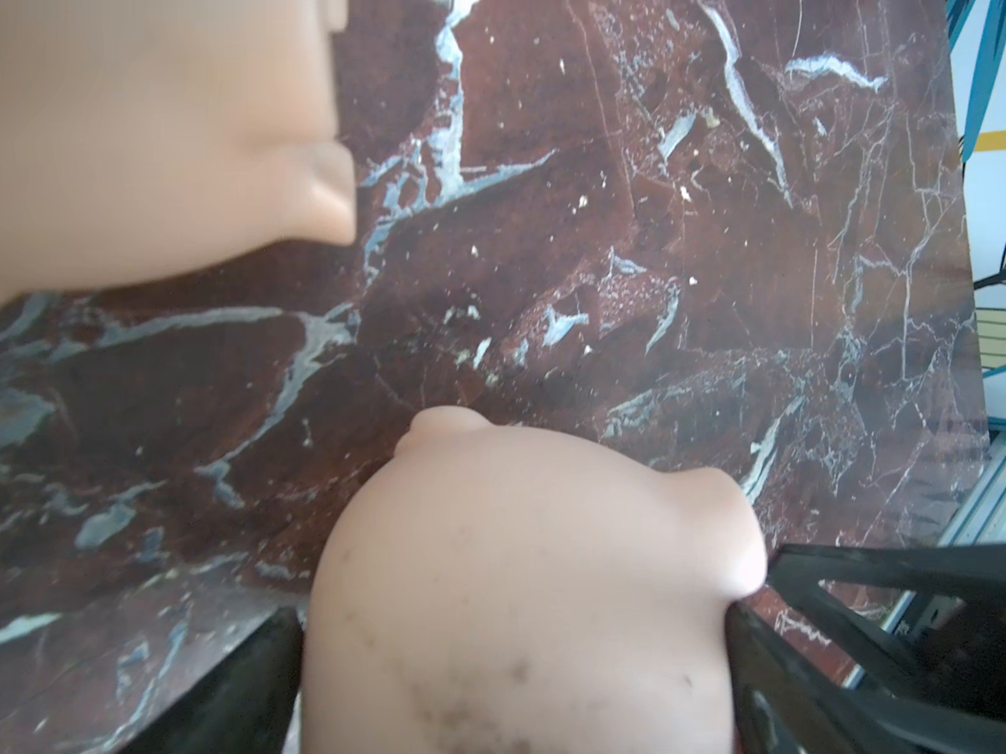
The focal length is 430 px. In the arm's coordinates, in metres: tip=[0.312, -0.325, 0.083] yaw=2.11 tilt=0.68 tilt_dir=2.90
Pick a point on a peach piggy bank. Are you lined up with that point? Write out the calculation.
Peach piggy bank: pixel (532, 572)
Spot straight below the gripper: (508, 620)
Error right in the picture ~ -0.006 m, after correcting for the viewing angle (in raw pixels, the point is right of the landing spot)
Error up in the picture ~ 0.019 m
Picture right, in the arm's axes = (cos(yaw), sin(yaw)) = (cos(2.11), sin(2.11)) = (-0.513, 0.858)
Picture up, in the arm's axes = (-sin(yaw), cos(yaw)) = (-0.858, -0.513)
Move = error right * picture right + error up * picture up = -0.006 * (-0.513, 0.858) + 0.019 * (-0.858, -0.513) = (-0.013, -0.015) m
Goal = tip + move = (0.312, -0.325) + (-0.013, -0.015) = (0.299, -0.340) m
Distance to move = sqrt((-0.013)**2 + (-0.015)**2) = 0.01985 m
Lined up (within 0.02 m)? 0.01985 < 0.02, so yes
